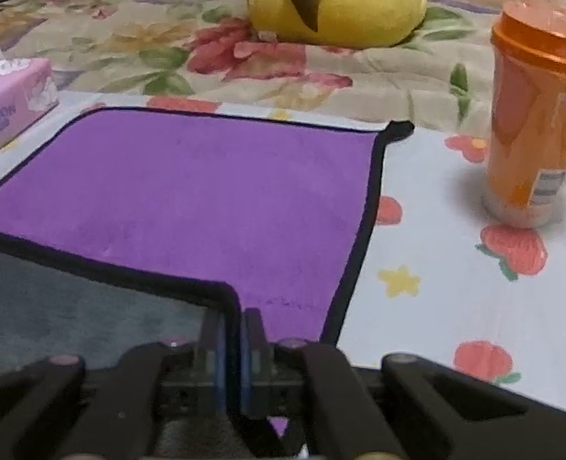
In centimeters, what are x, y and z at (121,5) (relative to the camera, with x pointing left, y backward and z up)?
(29.8, -84.6, 42.1)

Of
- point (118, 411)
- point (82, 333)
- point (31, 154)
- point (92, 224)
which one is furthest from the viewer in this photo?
point (31, 154)

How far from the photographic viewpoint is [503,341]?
250 millimetres

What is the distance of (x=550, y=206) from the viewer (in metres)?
0.308

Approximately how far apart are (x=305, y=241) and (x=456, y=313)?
0.102 m

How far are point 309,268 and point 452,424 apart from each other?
22.8cm

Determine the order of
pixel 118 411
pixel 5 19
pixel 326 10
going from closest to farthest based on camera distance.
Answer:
pixel 118 411
pixel 326 10
pixel 5 19

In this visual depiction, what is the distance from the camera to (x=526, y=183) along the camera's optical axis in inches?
11.70

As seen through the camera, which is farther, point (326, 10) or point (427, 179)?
point (326, 10)

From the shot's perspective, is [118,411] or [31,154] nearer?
[118,411]

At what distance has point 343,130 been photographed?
0.415 m

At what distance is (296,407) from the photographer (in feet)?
0.301

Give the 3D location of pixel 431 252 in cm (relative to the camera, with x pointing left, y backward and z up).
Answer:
(-9.3, -30.7, -1.4)

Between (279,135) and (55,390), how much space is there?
355 mm

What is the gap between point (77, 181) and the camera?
372 mm

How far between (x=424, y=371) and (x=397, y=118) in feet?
1.380

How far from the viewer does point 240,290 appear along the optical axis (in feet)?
0.925

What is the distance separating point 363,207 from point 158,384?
0.875 feet

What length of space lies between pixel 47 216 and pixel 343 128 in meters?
0.248

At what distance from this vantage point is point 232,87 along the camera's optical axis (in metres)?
0.548

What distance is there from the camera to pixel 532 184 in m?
0.296

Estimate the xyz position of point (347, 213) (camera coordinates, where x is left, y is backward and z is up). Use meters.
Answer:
(-0.043, -0.333, 0.011)

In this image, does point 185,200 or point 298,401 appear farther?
point 185,200
